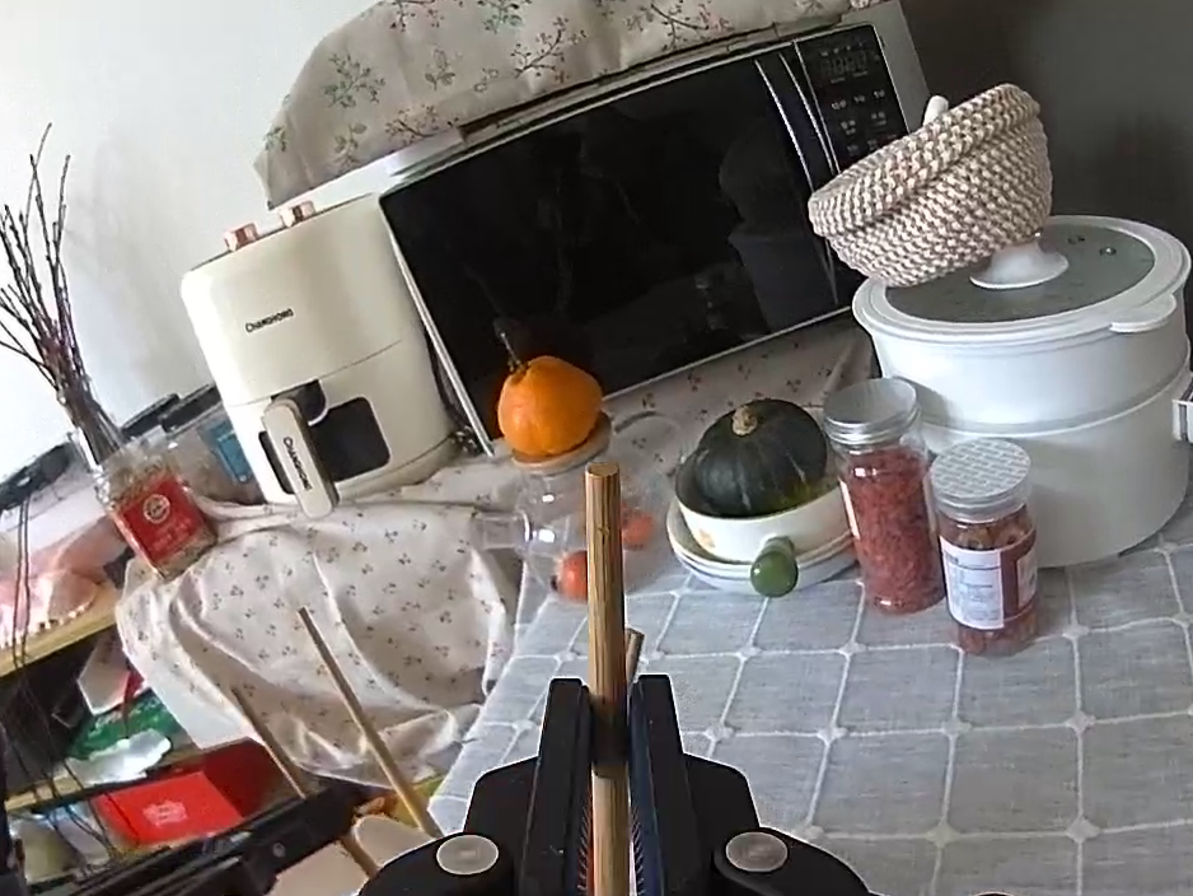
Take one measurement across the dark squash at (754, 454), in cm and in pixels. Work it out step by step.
Physical size ≈ 8.5 cm
Opposite edges: (754, 401), (754, 516)
Size in pixels = 516 − 401 = 115 px
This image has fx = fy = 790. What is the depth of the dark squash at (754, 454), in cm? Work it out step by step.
Depth = focal length × physical size / size in pixels = 790 × 8.5 / 115 = 58.4 cm
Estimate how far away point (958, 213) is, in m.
0.395
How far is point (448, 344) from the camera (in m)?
0.641
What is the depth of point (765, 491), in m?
0.535
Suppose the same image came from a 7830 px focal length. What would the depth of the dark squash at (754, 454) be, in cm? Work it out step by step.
Depth = focal length × physical size / size in pixels = 7830 × 8.5 / 115 = 578.7 cm
